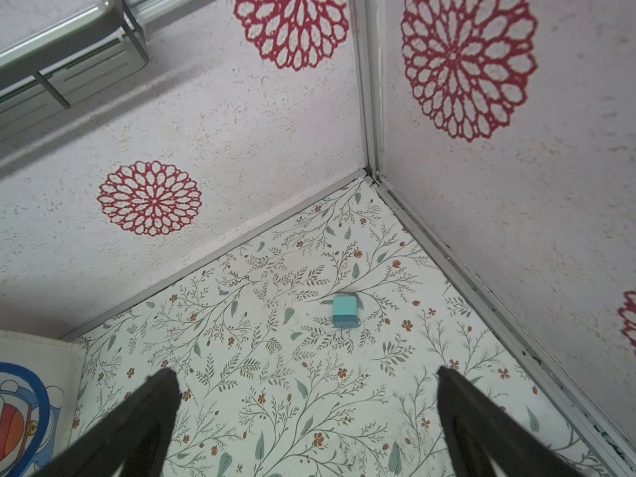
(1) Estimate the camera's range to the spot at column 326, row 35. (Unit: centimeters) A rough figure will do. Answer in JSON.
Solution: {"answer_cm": 44}
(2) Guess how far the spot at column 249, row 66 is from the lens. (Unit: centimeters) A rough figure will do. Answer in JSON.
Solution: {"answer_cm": 42}
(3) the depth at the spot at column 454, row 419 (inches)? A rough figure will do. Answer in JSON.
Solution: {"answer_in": 3}
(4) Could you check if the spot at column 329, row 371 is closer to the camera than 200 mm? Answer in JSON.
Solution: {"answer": false}
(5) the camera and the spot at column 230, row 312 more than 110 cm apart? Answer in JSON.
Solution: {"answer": false}
